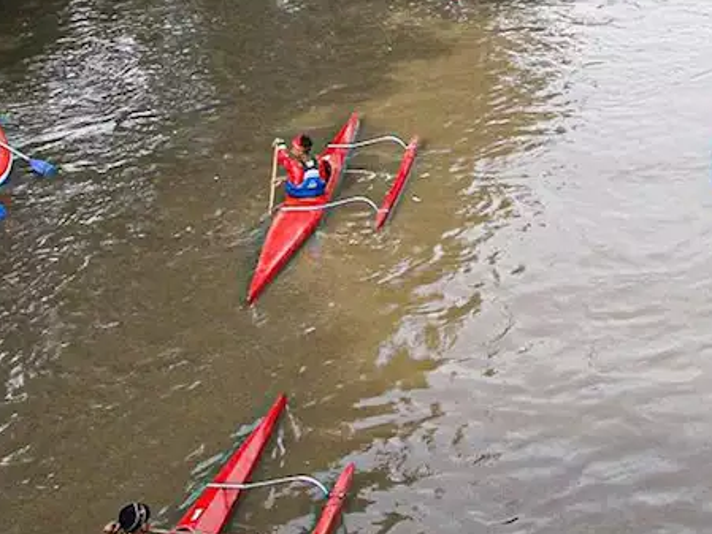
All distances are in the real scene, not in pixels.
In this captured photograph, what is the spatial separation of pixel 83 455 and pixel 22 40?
12.5m

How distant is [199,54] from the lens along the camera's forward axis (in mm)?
20478

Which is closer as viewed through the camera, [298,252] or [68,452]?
[68,452]

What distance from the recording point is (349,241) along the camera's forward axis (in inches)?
568

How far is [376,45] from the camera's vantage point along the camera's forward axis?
2031cm

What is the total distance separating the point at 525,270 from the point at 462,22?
8.80 metres

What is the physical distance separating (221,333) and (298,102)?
6.53 meters

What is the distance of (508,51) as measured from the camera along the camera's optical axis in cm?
1983

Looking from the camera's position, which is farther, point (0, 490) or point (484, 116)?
point (484, 116)

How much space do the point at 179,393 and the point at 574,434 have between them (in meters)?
4.11

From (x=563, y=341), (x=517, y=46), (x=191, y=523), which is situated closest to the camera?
(x=191, y=523)

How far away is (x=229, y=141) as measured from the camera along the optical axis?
56.9ft

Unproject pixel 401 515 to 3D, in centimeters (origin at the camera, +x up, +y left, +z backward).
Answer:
(-225, -43, -1025)

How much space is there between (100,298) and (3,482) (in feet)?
10.6

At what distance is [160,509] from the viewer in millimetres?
10534

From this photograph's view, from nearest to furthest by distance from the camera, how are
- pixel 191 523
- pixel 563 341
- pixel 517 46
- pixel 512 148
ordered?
1. pixel 191 523
2. pixel 563 341
3. pixel 512 148
4. pixel 517 46

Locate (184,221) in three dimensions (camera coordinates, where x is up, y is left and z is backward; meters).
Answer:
(0.61, 2.23, -15.28)

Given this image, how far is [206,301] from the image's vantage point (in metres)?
13.5

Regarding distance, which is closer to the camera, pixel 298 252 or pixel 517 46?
pixel 298 252

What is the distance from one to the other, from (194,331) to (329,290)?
65.0 inches

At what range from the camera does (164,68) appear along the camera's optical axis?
65.6 feet

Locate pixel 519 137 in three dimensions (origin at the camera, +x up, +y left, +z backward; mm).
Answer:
(1947, -2463, -16807)

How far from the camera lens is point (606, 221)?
14.5 metres
